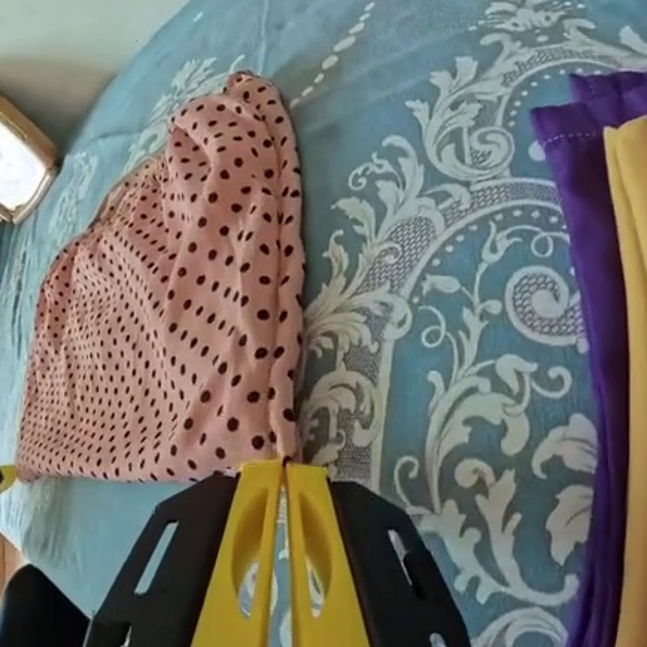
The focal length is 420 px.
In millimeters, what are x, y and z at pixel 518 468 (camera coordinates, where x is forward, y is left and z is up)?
(175, -92, -60)

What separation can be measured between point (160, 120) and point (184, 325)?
48.4cm

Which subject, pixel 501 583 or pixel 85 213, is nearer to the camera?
pixel 501 583

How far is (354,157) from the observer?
1.060ft

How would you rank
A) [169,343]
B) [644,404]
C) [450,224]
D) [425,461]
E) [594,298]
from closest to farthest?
[644,404]
[594,298]
[425,461]
[450,224]
[169,343]

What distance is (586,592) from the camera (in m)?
0.125

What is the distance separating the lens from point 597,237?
172 millimetres

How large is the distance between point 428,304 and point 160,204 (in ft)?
1.196

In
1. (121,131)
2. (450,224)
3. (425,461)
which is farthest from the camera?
(121,131)

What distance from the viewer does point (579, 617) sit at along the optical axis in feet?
0.399

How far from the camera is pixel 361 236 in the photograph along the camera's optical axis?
29.1 centimetres

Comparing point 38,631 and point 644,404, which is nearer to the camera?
point 644,404

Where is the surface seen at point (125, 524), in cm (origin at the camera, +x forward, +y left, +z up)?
(35.3, 20.0, -18.9)

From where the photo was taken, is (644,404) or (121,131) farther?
(121,131)

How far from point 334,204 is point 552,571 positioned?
0.891 feet

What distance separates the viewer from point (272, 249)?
1.026ft

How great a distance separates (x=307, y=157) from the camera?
1.179 ft

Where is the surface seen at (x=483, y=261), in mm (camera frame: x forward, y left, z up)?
(229, -87, 38)

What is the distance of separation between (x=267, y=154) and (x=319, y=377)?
211 mm

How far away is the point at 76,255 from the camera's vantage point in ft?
1.997

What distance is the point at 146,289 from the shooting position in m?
0.415

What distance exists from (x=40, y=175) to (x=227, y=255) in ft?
3.953

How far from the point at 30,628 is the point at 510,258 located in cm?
78.4
